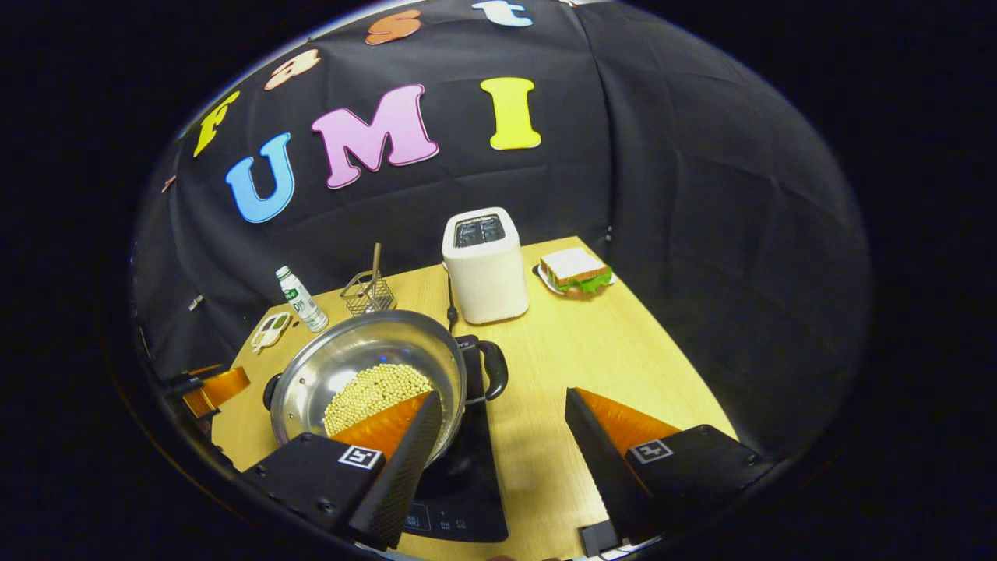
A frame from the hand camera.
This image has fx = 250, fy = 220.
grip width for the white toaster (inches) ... 4.7
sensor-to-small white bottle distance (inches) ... 19.4
